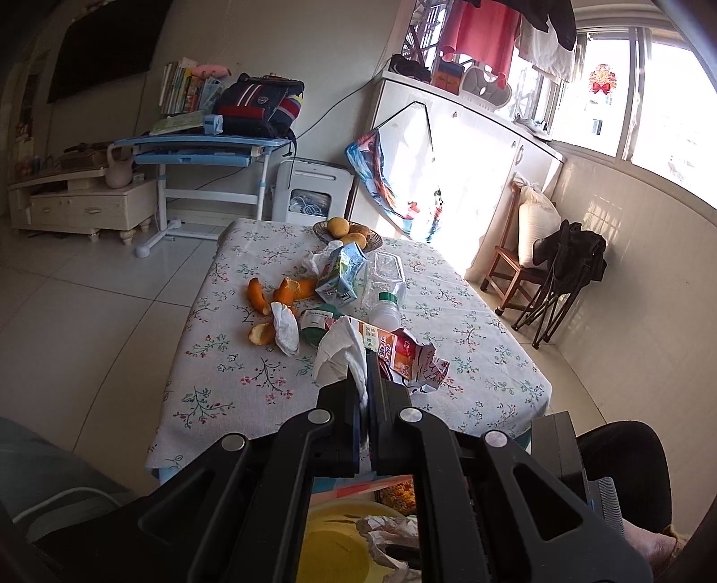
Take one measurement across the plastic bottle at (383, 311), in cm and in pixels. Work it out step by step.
True span ≈ 3.6 cm
Opposite edges: (370, 311), (399, 311)
Span in the image = 399 - 370 = 29 px
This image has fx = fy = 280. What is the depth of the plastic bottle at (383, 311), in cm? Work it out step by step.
Distance from the camera = focal length * true span / span in the image = 280 * 3.6 / 29 = 34.8 cm
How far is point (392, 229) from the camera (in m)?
1.349
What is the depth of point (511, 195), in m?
1.320
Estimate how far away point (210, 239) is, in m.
1.322
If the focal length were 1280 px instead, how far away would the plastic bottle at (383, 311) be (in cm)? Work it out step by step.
Distance from the camera = focal length * true span / span in the image = 1280 * 3.6 / 29 = 158.9 cm
